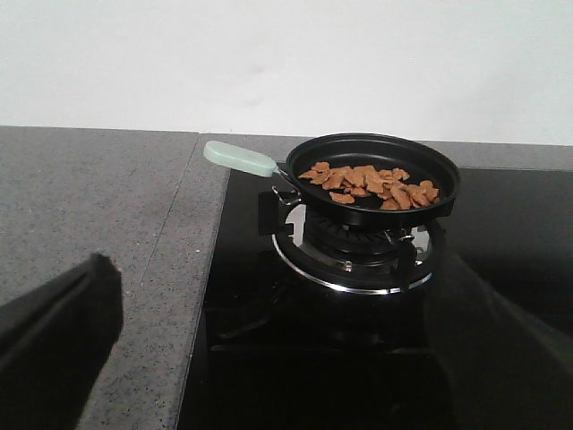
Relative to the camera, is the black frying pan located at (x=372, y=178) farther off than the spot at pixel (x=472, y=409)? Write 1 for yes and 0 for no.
1
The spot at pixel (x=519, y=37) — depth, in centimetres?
63 cm
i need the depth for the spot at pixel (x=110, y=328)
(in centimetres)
10 cm
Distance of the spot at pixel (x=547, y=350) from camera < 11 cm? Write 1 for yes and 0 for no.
1
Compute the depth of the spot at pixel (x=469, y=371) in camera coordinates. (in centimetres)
9 cm
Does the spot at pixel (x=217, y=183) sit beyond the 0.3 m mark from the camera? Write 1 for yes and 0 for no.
1
